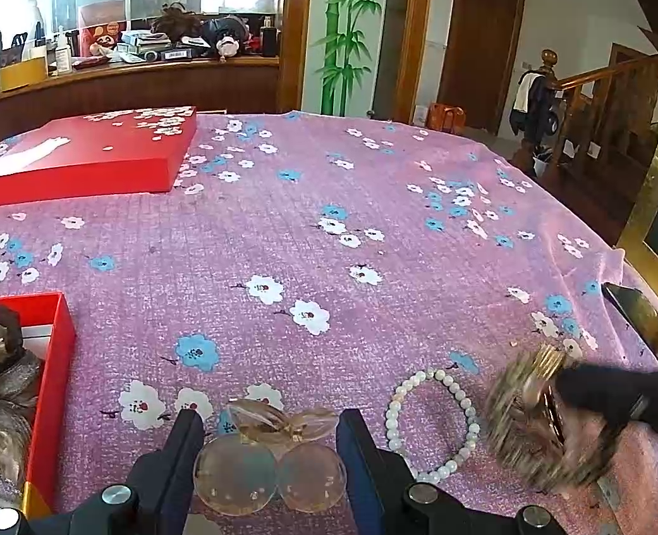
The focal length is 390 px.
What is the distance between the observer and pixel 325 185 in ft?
1.31

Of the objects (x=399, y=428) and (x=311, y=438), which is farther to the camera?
(x=399, y=428)

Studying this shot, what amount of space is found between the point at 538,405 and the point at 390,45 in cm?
86.4

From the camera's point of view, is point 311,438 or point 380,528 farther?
point 311,438

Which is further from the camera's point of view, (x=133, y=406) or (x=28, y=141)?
(x=28, y=141)

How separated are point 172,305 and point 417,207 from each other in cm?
26.6

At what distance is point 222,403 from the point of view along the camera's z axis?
0.17m

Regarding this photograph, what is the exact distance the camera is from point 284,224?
1.042ft

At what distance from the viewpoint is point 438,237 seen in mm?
344

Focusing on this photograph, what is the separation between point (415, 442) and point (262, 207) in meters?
0.24

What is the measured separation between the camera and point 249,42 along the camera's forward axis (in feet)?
2.34

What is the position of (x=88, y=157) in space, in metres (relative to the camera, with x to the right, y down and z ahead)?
(-0.233, -0.118, 0.323)

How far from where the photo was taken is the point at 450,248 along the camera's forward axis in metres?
0.33

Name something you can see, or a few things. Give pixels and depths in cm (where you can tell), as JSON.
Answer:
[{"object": "wooden staircase", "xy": [609, 105]}, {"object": "cluttered wooden counter", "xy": [122, 80], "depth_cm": 61.1}, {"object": "pink floral tablecloth", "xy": [337, 289], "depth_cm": 25.8}]

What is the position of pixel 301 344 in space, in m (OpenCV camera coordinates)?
(-0.015, 0.043, 0.212)

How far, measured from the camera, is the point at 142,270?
9.58 inches

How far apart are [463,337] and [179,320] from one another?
0.577ft

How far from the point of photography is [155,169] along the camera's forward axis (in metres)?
0.33
